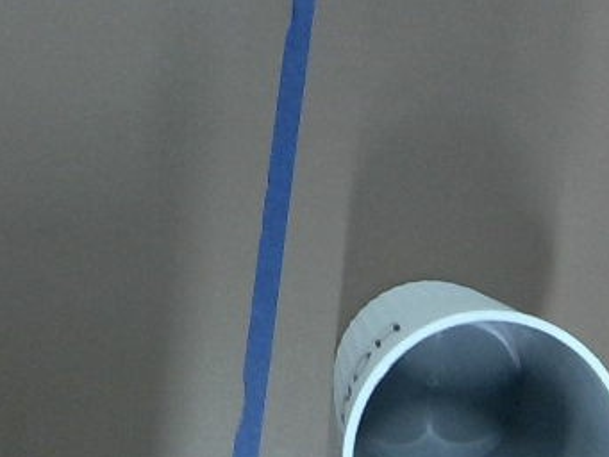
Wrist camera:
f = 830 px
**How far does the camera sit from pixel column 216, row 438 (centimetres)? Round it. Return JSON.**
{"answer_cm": 33}

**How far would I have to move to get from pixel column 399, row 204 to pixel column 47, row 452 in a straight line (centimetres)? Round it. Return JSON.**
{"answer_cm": 17}

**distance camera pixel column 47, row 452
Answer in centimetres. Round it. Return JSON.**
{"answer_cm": 33}

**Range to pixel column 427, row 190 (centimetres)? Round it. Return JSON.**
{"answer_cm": 33}

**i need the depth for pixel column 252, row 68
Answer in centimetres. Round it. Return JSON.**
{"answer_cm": 32}

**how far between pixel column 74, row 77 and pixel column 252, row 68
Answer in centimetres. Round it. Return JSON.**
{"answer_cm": 7}

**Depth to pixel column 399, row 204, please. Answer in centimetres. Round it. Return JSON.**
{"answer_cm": 33}

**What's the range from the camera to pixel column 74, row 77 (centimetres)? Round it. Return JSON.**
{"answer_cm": 32}

